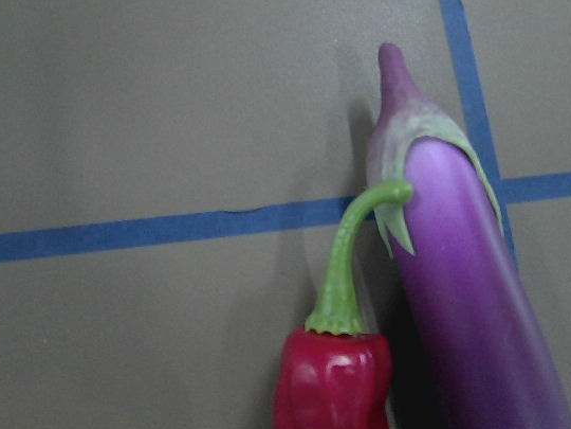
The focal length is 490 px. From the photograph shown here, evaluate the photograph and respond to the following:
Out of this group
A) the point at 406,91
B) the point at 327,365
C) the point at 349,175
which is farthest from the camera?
the point at 349,175

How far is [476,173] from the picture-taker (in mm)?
149

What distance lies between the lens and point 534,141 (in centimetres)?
19.0

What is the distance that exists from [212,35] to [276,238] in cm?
8.2

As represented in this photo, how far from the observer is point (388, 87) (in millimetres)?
165

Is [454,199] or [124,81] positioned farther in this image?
[124,81]

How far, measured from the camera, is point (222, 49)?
0.622 feet

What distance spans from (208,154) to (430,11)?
0.106 m

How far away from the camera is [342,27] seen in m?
0.194

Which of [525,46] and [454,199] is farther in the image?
[525,46]

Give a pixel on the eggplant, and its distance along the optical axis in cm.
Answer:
(474, 304), 13.6 cm

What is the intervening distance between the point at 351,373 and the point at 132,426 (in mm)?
82

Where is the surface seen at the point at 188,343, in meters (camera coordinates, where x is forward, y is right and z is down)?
(0.172, -0.034, 0.045)

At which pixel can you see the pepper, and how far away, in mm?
[331,399], 135 mm

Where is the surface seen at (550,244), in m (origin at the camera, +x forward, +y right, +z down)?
(0.185, 0.102, 0.011)

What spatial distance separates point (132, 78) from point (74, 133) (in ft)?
0.096

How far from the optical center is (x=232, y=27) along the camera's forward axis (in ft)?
0.628

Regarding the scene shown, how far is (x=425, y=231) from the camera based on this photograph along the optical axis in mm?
143

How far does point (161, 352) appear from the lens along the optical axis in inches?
6.74
